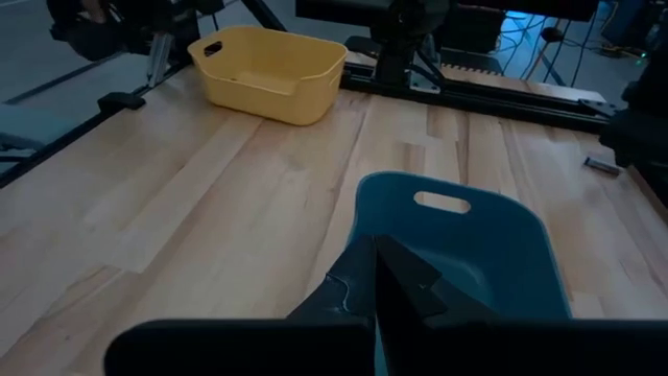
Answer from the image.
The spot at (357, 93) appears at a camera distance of 22.5 inches.
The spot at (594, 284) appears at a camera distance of 12.3 inches.
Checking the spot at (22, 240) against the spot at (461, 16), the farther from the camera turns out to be the spot at (461, 16).
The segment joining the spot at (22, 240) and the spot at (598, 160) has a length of 26.3 inches.
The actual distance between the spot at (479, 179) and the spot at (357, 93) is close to 10.1 inches.
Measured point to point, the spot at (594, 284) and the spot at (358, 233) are 9.0 inches apart.
